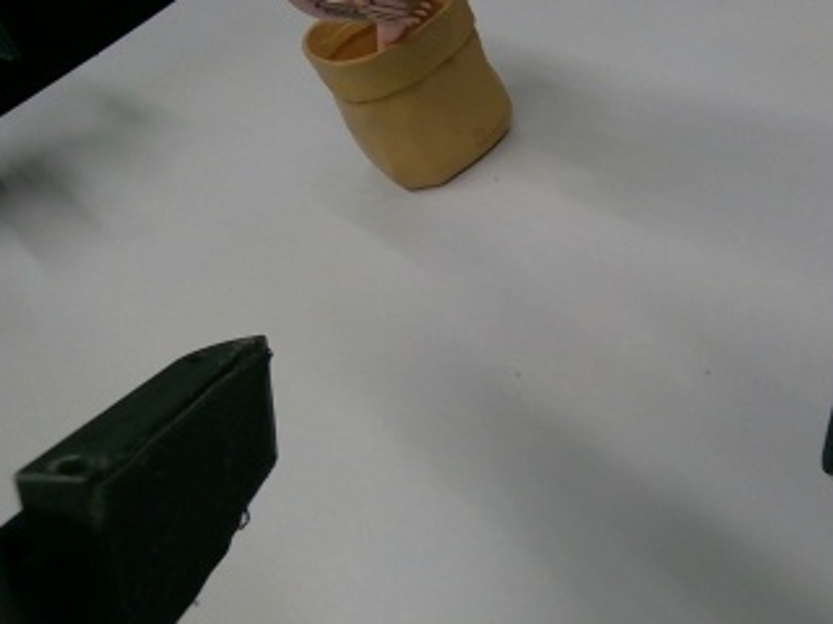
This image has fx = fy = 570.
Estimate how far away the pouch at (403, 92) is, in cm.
27.0
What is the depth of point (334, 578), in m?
0.197
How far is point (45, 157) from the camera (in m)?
0.433
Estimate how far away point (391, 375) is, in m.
0.238
